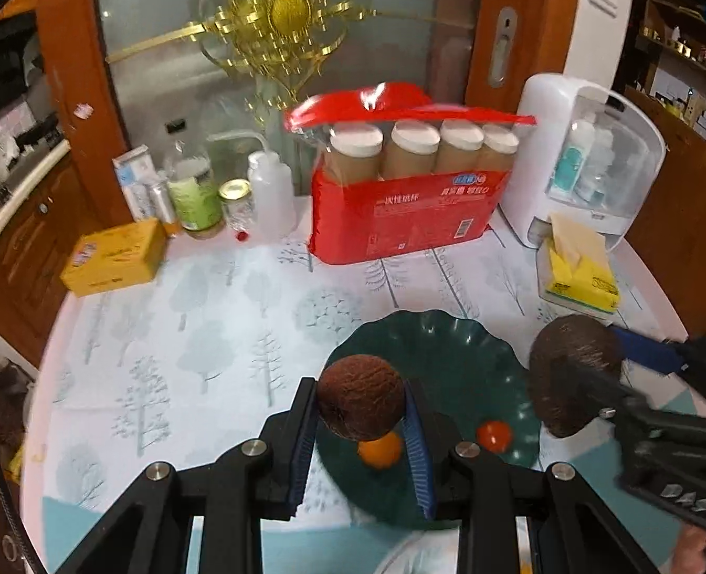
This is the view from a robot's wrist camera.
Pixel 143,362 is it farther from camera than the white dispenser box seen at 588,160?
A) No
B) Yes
A)
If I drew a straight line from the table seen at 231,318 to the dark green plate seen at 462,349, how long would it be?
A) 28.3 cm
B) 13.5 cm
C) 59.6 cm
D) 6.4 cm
A)
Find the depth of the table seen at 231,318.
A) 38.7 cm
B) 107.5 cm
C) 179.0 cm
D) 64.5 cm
A)
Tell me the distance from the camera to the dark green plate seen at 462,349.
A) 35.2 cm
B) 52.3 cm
A)
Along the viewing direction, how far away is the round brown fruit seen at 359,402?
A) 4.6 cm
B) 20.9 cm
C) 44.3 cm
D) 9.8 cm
D)
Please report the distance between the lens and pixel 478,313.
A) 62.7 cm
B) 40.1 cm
B)
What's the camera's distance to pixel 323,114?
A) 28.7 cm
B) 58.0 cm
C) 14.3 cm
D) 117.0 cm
A)
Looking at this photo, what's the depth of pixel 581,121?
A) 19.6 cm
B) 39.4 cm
B)
